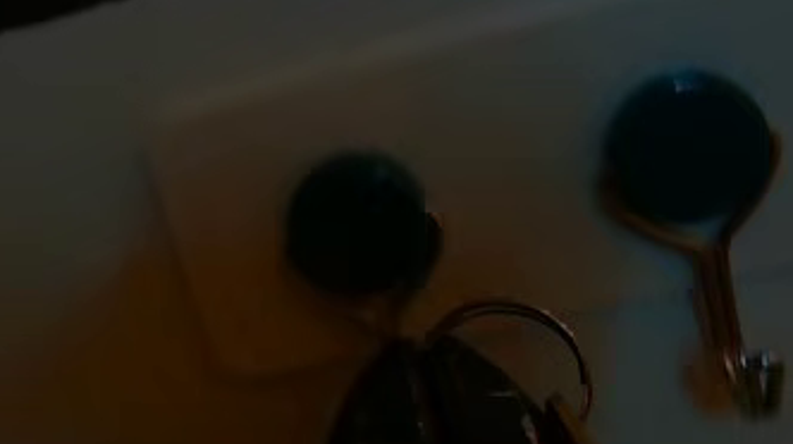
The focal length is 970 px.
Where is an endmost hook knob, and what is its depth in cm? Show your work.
Location: (361, 218)
Edges: (285, 225), (438, 225)
Apparent size = 438 - 285 = 153 px
Real size ≈ 2.1 cm
Distance from the camera = focal length × real size / apparent size = 970 × 2.1 / 153 = 13.3 cm
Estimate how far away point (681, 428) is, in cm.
13.8
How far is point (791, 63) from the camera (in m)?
0.130
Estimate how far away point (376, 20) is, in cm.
13.9
